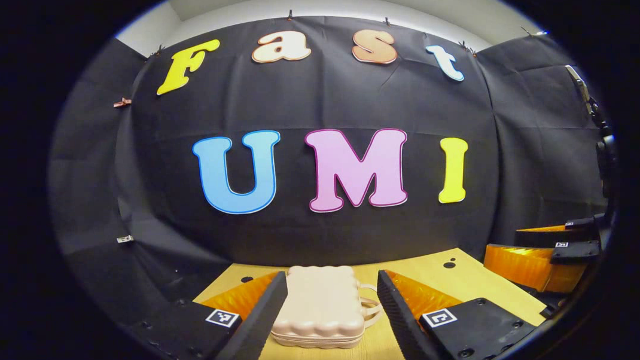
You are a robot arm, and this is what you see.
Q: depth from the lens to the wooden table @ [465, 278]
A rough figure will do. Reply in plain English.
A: It's roughly 47 centimeters from the lens.
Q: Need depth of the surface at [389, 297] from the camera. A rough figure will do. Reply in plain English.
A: Estimated at 10 centimeters.
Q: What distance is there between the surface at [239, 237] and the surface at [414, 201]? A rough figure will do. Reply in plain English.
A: Roughly 66 centimeters.
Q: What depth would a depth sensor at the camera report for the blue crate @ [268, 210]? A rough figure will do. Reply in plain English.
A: I don't see any blue crate in this image.
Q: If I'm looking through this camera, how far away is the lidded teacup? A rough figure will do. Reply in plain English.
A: This photo doesn't show any lidded teacup.
